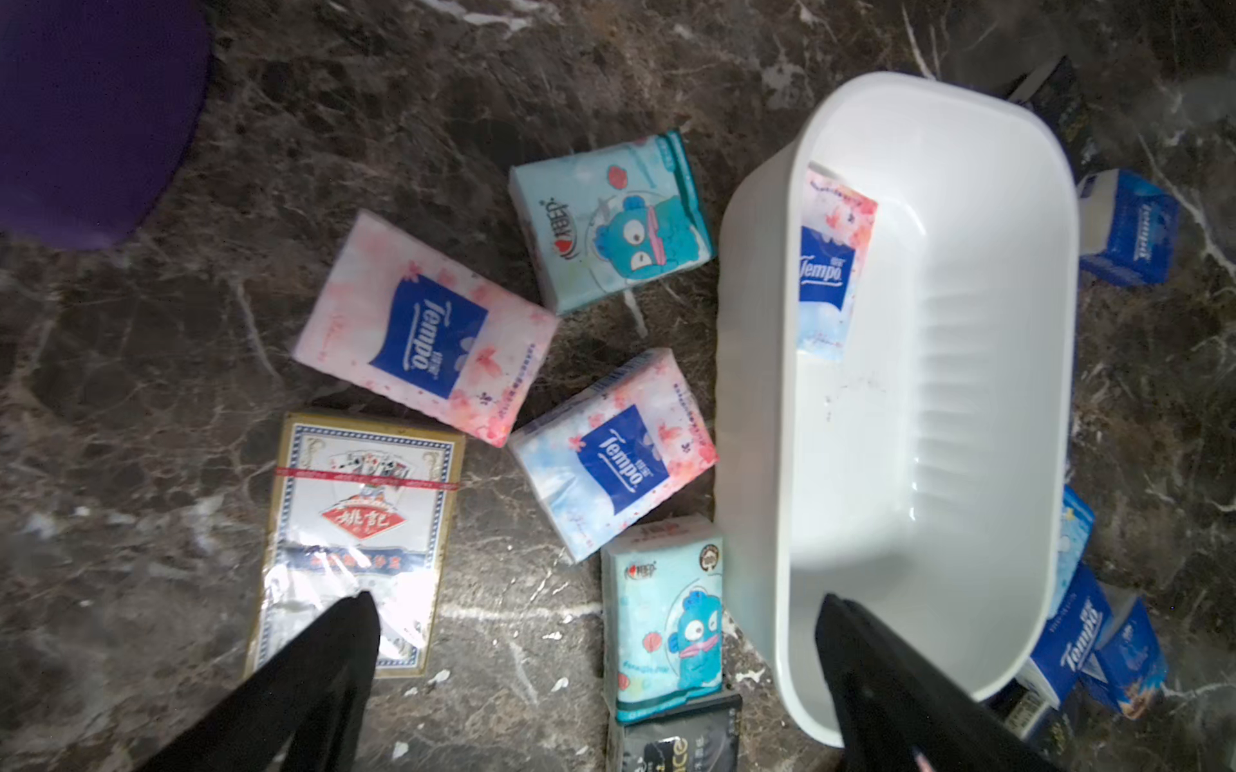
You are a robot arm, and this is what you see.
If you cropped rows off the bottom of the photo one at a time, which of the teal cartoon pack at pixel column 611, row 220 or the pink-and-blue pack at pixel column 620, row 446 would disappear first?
the pink-and-blue pack
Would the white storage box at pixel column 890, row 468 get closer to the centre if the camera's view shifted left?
no
